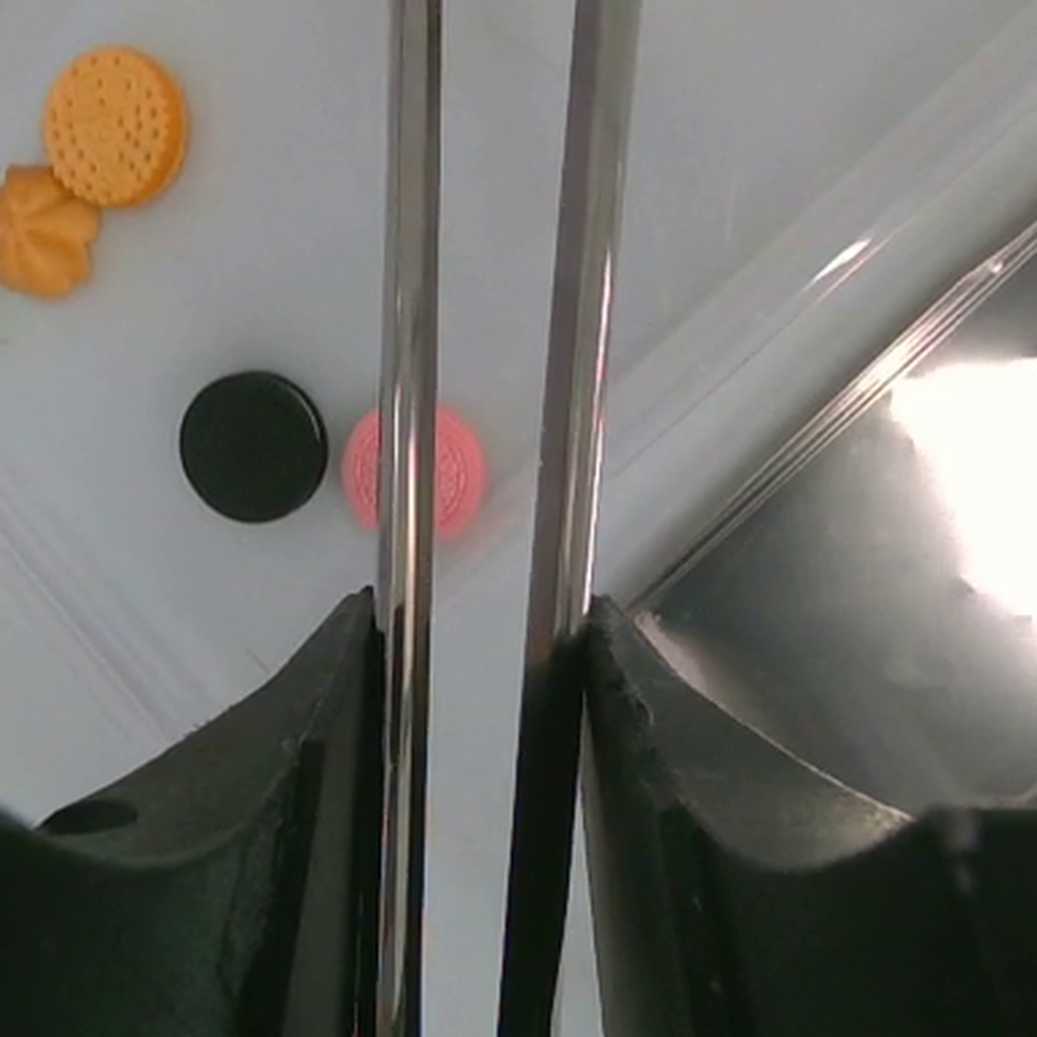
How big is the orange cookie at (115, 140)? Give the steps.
True span ≈ 4.7 cm
Edge pixels: (115, 47), (115, 205)
Apparent span = 205 - 47 = 158 px
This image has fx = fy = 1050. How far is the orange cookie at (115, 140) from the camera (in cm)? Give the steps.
Distance from the camera = focal length * true span / apparent span = 1050 * 4.7 / 158 = 31.2 cm
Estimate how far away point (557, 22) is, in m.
0.286
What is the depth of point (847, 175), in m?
0.271
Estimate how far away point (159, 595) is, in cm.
35.1
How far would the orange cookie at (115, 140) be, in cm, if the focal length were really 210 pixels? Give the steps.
Distance from the camera = focal length * true span / apparent span = 210 * 4.7 / 158 = 6.2 cm
